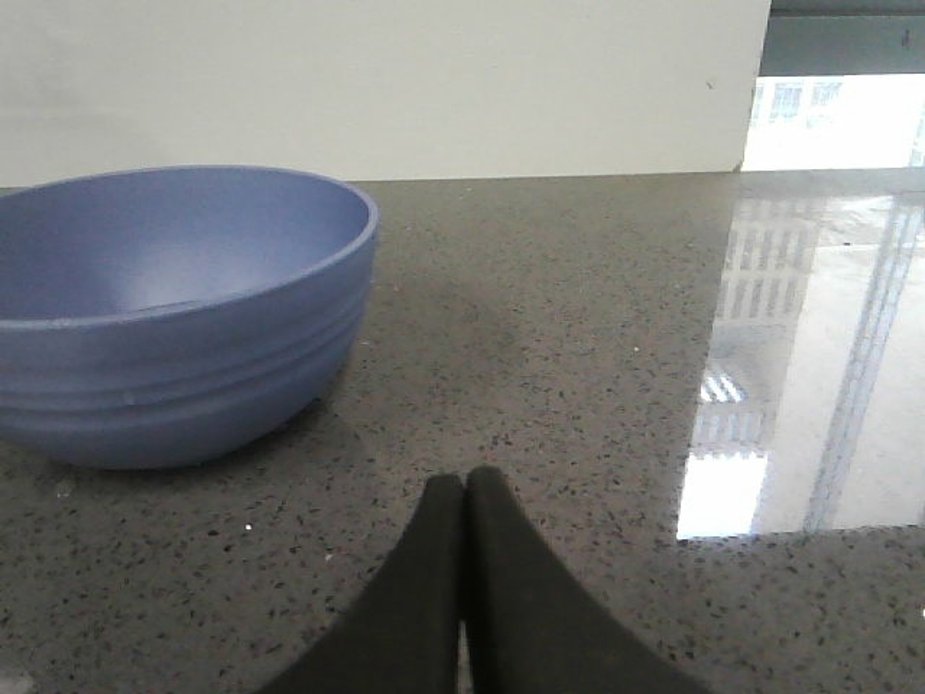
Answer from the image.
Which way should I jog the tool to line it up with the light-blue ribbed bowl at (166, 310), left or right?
left
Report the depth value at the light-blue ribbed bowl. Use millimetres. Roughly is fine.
roughly 173 mm
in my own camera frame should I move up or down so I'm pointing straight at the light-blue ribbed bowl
up
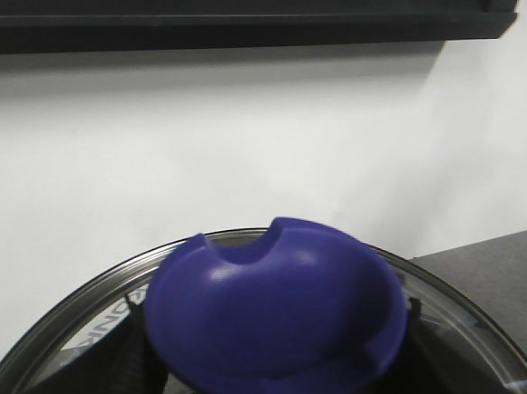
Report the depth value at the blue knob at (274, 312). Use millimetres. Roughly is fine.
roughly 107 mm
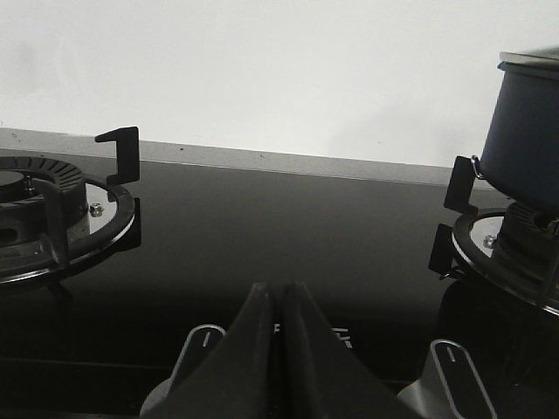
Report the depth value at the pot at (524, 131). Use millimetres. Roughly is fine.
roughly 279 mm
